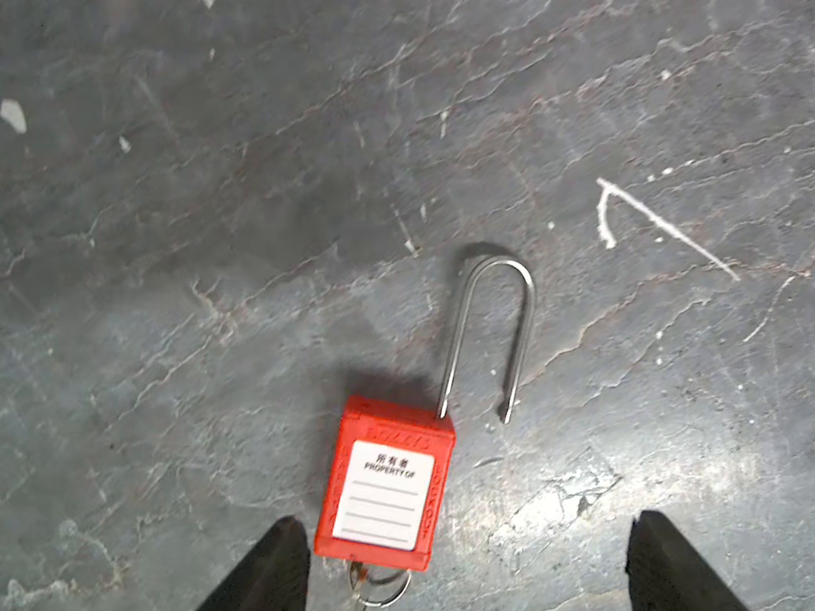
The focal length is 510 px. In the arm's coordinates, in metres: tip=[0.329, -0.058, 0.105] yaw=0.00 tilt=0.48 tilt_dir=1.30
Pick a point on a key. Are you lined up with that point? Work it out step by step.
Key: at (369, 593)
Going straight down, the gripper lands at: (432, 415)
Offset right in the picture ≈ -0.023 m
Offset up in the picture ≈ -0.066 m
Picture right, in the arm's axes = (cos(yaw), sin(yaw)) = (cos(0.00), sin(0.00)) = (1.000, 0.000)
Picture up, in the arm's axes = (-sin(yaw), cos(yaw)) = (0.000, 1.000)
Move = offset right × picture right + offset up × picture up = -0.023 × (1.000, 0.000) + (-0.066) × (0.000, 1.000) = (-0.023, -0.066) m
Goal = tip + move = (0.329, -0.058) + (-0.023, -0.066) = (0.306, -0.124) m
Length of the move = √((-0.023)² + (-0.066)²) = 0.070 m
Lined up (within 0.02 m)? 0.070 ≥ 0.02, so no
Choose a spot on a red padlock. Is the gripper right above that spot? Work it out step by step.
Red padlock: at (384, 495)
Going straight down, the gripper lands at: (432, 415)
Offset right in the picture ≈ -0.016 m
Offset up in the picture ≈ -0.023 m
Picture right, in the arm's axes = (cos(yaw), sin(yaw)) = (cos(0.00), sin(0.00)) = (1.000, 0.000)
Picture up, in the arm's axes = (-sin(yaw), cos(yaw)) = (0.000, 1.000)
Move = offset right × picture right + offset up × picture up = -0.016 × (1.000, 0.000) + (-0.023) × (0.000, 1.000) = (-0.016, -0.023) m
Goal = tip + move = (0.329, -0.058) + (-0.016, -0.023) = (0.313, -0.081) m
Length of the move = √((-0.016)² + (-0.023)²) = 0.028 m
Lined up (within 0.02 m)? 0.028 ≥ 0.02, so no
